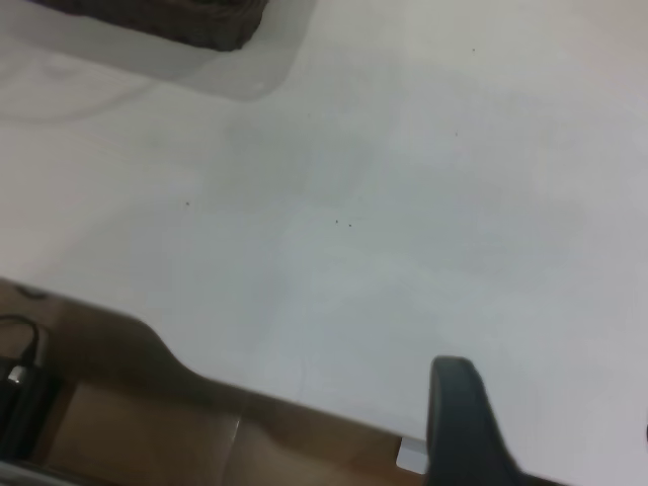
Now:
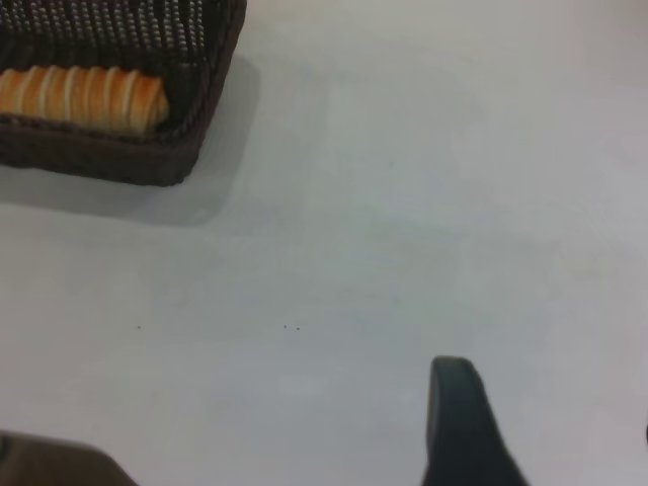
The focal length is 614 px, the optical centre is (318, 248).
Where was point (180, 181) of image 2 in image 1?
[240, 47]
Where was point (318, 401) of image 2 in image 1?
[362, 300]
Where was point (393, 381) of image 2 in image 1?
[442, 289]
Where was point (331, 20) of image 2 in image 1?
out of view
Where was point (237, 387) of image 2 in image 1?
[281, 275]
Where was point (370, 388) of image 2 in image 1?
[416, 293]
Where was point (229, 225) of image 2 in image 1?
[288, 102]
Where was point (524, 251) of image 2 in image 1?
[607, 166]
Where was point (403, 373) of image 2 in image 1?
[453, 282]
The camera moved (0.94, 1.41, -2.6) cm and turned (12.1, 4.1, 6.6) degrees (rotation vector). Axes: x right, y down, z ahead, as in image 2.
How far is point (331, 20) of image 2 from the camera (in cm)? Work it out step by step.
Match in image 1: out of view, so can't triangulate
Depth by eye ~ 63.5 cm
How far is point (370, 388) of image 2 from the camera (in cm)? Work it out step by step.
Match in image 1: (416, 293)
Lens distortion: small
Without the rotation = (416, 293) rotated by (-12.1, -4.1, -6.6) degrees = (386, 417)
Shift in y = 417 - 388 = 29 px
Pixels from centre = 417 - 248 = 169 px
Depth = (focal length * move down - pixels from centre * move ahead) / shift = (614 * 1.41 - 169 * (-2.6)) / 29 = (865.74 - (-439.4)) / 29 = 1305.14 / 29 = 45.0 cm
